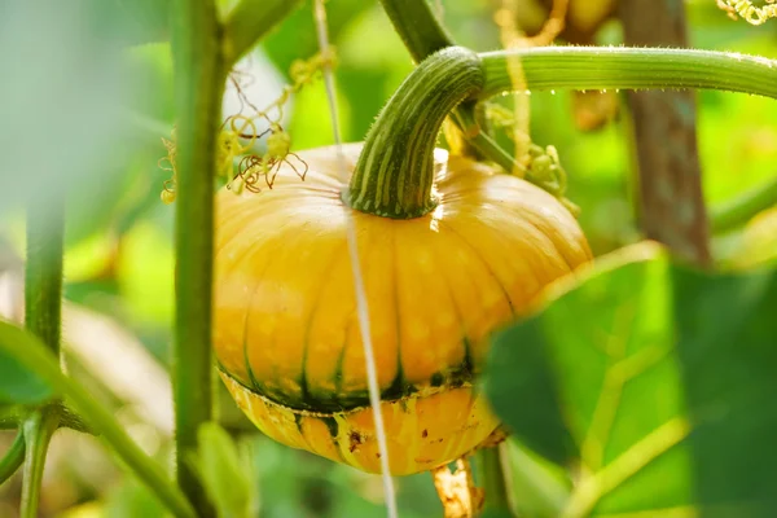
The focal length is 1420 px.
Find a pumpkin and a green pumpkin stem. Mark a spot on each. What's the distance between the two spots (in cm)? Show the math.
Pumpkin: pixel (403, 298), depth ≈ 70.2 cm
Green pumpkin stem: pixel (412, 136), depth ≈ 70.7 cm
Gap in the image plane ≈ 8.0 cm
Depth gap = 70.7 - 70.2 = 0.5 cm
Straight-line distance = √(gap in the image plane² + depth gap²) = √(8.0² + 0.5²) = 8.0 cm
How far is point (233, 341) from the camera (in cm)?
71.9
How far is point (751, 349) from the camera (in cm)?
49.7
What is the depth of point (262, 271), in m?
0.719
